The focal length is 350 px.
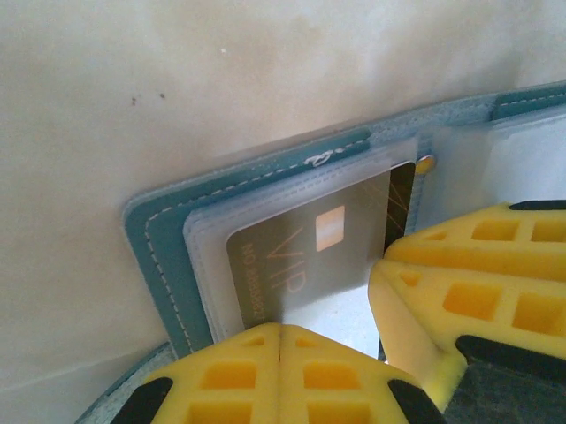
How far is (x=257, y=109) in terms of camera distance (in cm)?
6.9

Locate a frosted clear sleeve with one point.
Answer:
[205, 256]

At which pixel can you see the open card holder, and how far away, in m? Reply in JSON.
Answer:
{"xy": [152, 252], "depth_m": 0.069}

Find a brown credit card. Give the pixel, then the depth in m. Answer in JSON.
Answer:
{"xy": [292, 256], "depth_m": 0.083}

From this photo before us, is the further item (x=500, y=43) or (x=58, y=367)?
(x=500, y=43)

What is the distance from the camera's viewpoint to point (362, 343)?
0.120 metres

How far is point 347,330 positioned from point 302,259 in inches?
1.62

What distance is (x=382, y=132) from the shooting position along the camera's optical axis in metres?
0.085

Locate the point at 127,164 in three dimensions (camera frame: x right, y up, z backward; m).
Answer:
(-0.026, 0.009, -0.061)

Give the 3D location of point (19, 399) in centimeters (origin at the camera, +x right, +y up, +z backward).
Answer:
(-5.5, -3.9, -7.3)

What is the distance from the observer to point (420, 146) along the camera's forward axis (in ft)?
0.304

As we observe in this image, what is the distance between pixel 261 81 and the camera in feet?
0.217

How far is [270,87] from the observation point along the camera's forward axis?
0.068m

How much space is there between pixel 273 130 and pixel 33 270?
5.2 centimetres

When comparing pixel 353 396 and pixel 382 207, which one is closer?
pixel 353 396

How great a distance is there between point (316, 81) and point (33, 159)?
0.053 m

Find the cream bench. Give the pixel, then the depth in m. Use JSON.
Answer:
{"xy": [133, 79], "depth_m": 0.055}

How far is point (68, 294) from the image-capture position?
0.221ft

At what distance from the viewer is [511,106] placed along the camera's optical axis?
103mm
